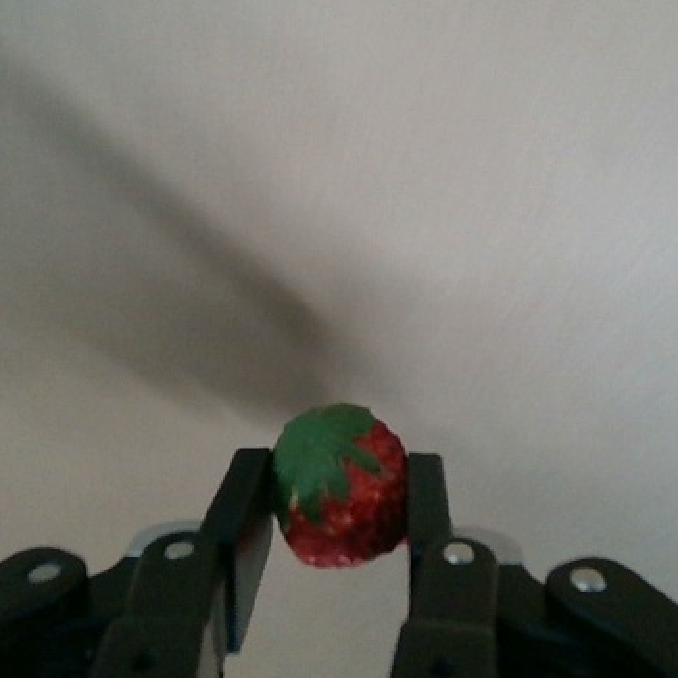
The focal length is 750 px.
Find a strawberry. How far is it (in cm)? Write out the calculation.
Position in the image: (337, 460)
Edge pixels: (339, 404), (339, 565)
Apparent size = 565 - 404 = 161 px
True size: about 3.2 cm
Depth = focal length * true size / apparent size = 750 * 3.2 / 161 = 14.9 cm
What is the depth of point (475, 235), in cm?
19.0
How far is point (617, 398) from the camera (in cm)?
20.1
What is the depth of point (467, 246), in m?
0.191
